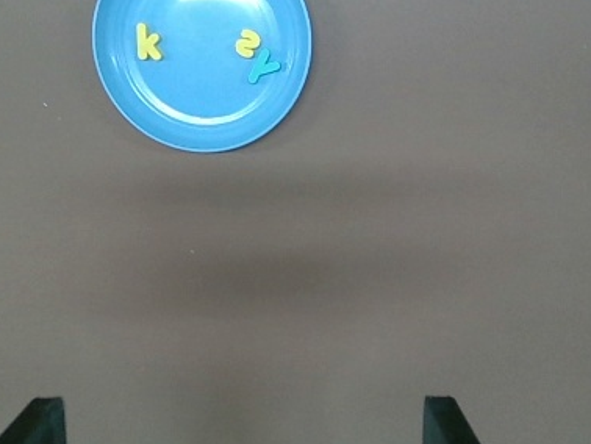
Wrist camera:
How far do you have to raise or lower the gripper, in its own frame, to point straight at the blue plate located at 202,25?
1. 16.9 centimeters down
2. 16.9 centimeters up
2
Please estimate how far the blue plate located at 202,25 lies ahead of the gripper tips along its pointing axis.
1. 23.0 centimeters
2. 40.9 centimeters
2
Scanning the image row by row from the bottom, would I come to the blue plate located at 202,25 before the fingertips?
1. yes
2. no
2
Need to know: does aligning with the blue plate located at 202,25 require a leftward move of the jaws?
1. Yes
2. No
1
